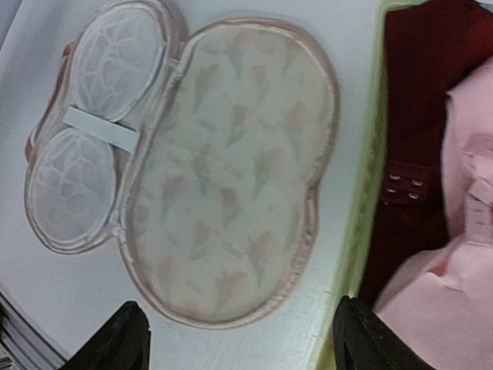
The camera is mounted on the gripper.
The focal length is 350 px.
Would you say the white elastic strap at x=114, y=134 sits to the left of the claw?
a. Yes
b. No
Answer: a. Yes
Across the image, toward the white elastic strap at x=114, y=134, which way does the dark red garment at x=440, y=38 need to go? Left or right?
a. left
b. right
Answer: a. left
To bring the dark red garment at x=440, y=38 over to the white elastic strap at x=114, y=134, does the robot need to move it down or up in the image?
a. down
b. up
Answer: a. down
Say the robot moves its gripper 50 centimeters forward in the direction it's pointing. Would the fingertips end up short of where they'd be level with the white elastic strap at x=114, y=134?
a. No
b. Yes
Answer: a. No
